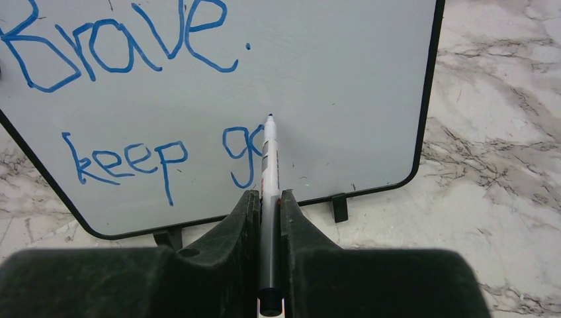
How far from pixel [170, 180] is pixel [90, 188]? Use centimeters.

6.4

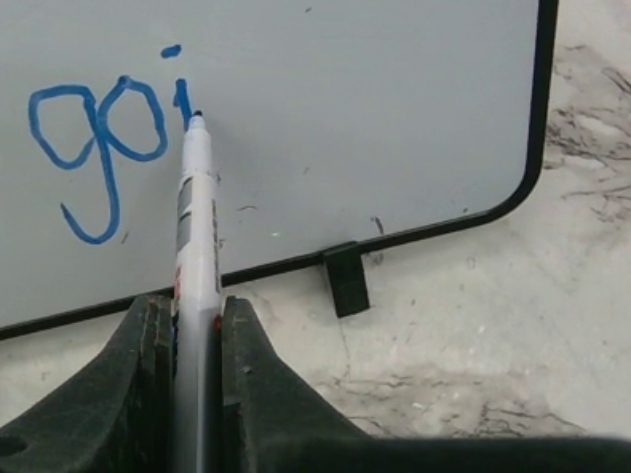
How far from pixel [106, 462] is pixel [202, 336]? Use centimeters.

6.4

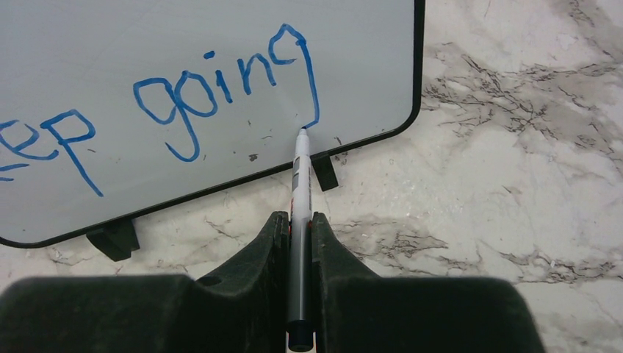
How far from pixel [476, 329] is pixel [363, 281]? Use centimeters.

1.1

